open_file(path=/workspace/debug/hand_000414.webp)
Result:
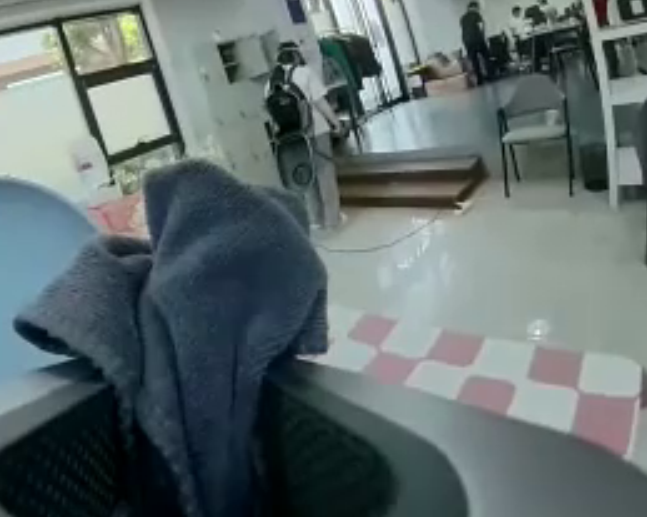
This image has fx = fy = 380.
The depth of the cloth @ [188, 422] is 0.1 metres.
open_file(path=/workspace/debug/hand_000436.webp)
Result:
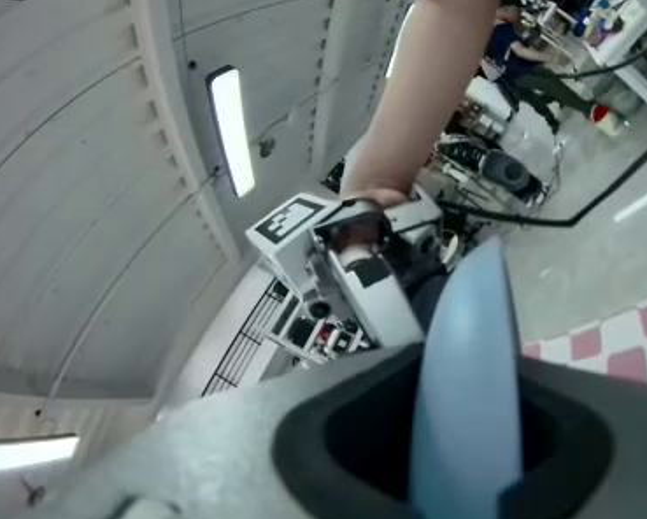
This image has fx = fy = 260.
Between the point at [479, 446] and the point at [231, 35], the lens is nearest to the point at [479, 446].
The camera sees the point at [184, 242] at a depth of 2.7 metres.
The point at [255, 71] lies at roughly 2.2 metres from the camera.
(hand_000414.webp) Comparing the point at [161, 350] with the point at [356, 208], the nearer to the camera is the point at [161, 350].
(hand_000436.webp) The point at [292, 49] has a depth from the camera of 2.4 metres.
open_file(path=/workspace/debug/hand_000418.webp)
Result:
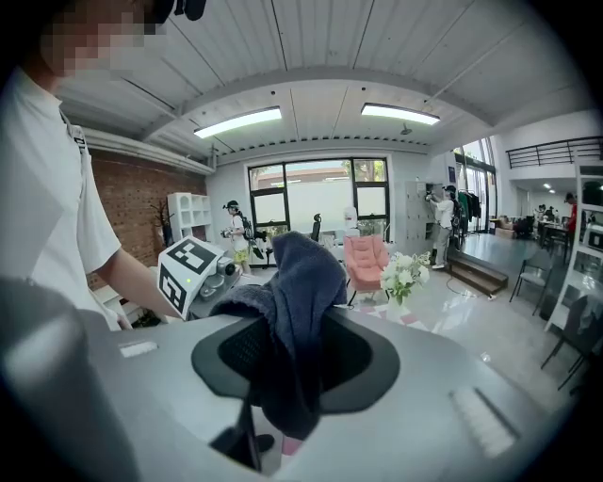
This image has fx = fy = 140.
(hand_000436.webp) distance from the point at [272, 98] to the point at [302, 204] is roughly 3.0 metres
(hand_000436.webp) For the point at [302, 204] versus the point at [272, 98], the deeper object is the point at [272, 98].
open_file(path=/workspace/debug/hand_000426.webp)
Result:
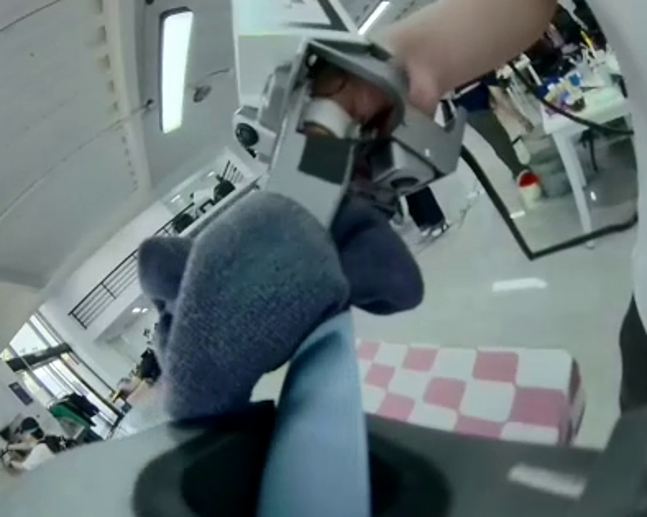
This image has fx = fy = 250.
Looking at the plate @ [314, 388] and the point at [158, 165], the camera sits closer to the plate @ [314, 388].
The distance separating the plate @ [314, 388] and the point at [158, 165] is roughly 3.6 metres.
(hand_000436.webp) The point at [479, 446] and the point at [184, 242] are 3.0 metres apart.
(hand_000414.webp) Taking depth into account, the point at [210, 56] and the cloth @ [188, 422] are 3.6 metres apart.
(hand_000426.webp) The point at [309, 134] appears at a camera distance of 0.1 metres.
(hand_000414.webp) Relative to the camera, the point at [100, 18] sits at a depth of 2.7 metres.
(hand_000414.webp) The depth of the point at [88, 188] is 2.6 metres.
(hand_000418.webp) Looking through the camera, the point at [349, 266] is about 1.8 metres away.
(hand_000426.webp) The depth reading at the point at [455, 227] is 1.9 metres.
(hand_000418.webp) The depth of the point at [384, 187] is 3.1 metres.
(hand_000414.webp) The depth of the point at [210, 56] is 3.0 metres.
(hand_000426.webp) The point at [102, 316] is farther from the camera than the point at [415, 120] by 3.7 metres.
